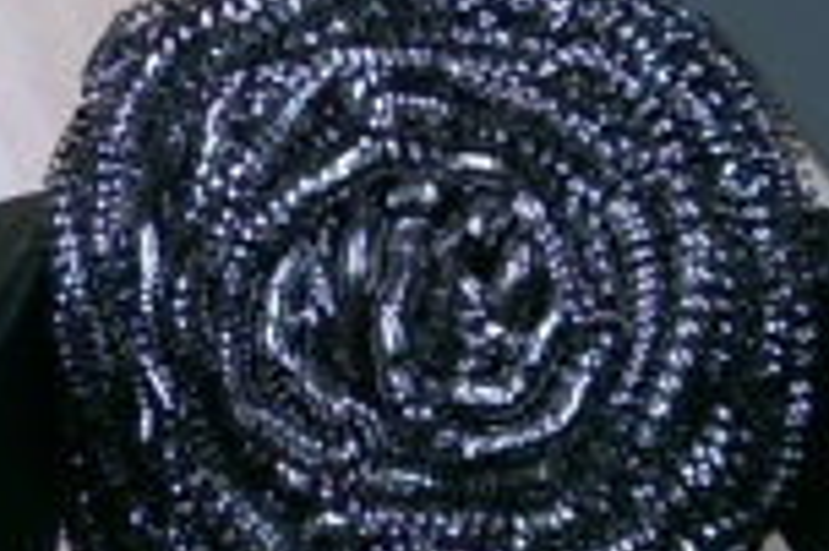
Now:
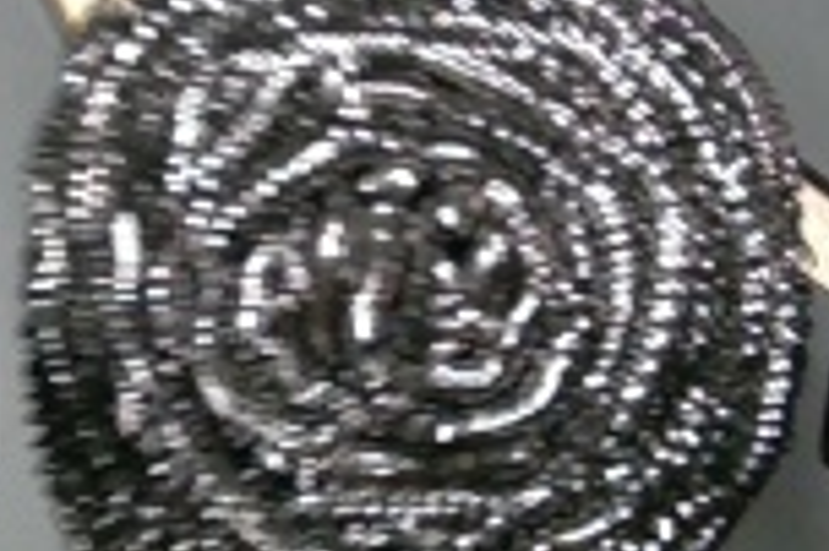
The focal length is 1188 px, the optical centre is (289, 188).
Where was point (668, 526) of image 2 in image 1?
moved
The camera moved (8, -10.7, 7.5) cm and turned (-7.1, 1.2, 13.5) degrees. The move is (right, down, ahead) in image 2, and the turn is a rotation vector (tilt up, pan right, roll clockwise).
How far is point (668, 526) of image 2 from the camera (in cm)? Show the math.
Match in image 1: it moved, so can't triangulate
Depth ≈ 7.8 cm
